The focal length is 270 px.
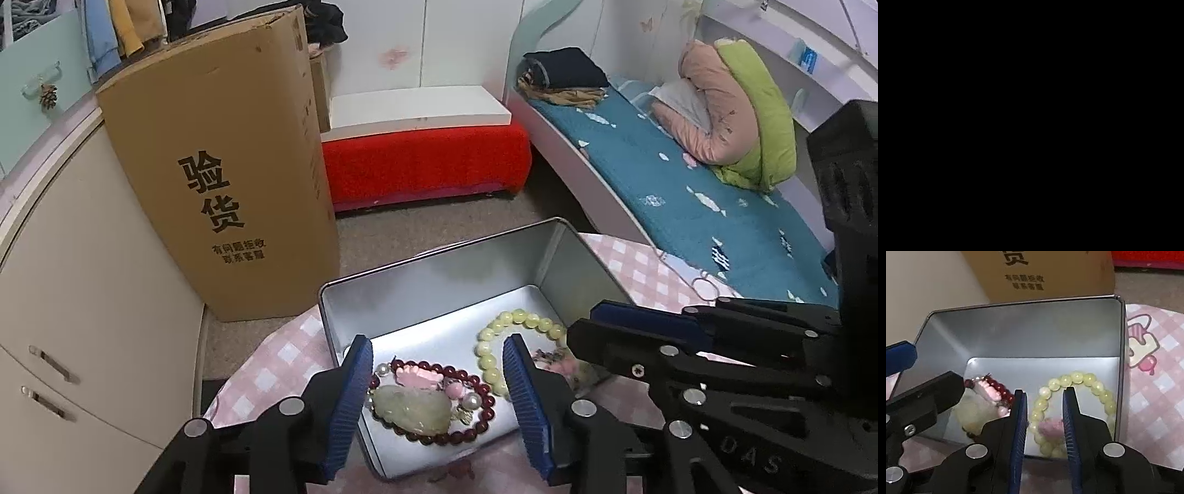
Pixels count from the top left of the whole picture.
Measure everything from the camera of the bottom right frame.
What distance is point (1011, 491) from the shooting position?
69 millimetres

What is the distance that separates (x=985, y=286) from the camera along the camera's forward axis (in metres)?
1.053

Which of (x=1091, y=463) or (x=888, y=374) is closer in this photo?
(x=1091, y=463)

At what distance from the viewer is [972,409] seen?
211 millimetres

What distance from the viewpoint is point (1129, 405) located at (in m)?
0.181

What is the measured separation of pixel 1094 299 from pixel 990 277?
90.9 cm

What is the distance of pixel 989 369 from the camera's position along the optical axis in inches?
9.33

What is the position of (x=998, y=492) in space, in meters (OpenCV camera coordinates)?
(-0.009, 0.031, 0.065)

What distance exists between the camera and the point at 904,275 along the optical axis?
737 millimetres

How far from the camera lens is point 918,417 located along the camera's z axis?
4.31 inches

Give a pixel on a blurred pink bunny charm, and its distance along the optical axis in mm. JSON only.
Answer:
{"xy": [1051, 428], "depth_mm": 185}

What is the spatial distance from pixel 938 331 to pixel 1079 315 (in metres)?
0.112

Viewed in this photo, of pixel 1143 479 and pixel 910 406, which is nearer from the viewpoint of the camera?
pixel 1143 479

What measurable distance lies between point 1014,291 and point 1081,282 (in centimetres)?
27.8

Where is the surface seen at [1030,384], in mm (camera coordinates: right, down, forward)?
(-4, 9, 216)

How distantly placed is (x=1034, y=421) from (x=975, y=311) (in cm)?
8.8

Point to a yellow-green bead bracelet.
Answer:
[1082, 379]

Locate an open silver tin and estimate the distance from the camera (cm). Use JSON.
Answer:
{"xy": [1024, 327], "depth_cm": 18.8}

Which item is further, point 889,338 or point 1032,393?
point 889,338

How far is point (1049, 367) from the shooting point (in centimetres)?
21.8
